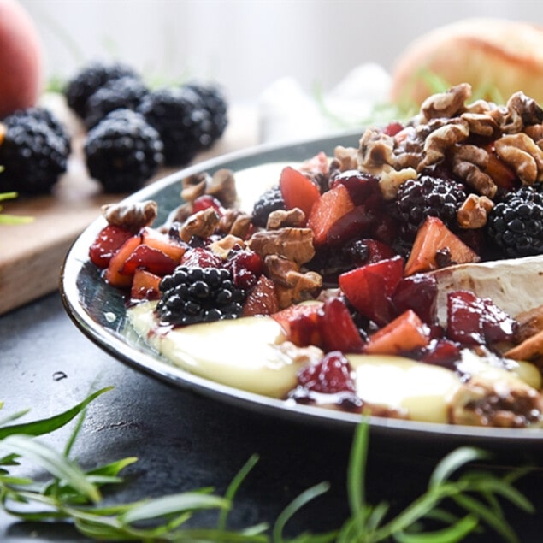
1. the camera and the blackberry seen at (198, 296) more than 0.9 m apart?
No
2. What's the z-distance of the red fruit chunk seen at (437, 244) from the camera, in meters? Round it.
0.42 m
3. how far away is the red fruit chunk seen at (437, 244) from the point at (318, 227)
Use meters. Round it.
0.04 m
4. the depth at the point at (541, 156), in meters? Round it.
0.44 m
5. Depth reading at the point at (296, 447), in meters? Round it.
0.39 m
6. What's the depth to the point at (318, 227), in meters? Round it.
0.44 m
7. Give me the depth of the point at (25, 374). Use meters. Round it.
0.45 m
